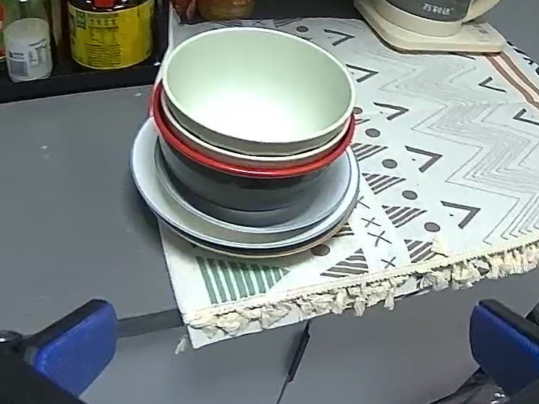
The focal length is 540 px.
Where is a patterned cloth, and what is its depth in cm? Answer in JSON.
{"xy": [487, 171], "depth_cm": 60.8}
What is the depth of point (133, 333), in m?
0.418
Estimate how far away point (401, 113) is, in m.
0.655
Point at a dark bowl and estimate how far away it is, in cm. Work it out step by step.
Location: (247, 194)
Edges: (166, 168), (308, 194)
Size in pixels = √((308 - 166)² + (194 - 168)²) = 144 px
Actual size ≈ 11.7 cm
Distance = focal length × actual size / size in pixels = 540 × 11.7 / 144 = 43.9 cm
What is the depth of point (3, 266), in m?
0.409
